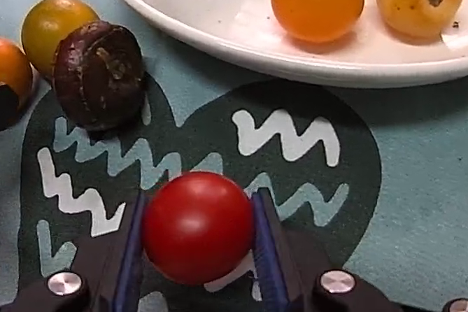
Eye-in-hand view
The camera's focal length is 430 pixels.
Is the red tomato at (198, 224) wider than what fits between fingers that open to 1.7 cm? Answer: yes
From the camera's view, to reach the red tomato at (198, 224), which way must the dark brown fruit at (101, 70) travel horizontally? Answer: right
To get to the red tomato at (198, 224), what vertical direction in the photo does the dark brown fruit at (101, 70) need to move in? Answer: down
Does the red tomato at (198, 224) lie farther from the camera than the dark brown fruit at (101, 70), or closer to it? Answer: closer
